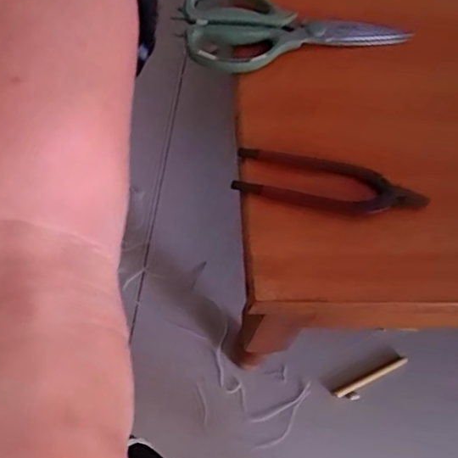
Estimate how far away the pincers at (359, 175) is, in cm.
47.6
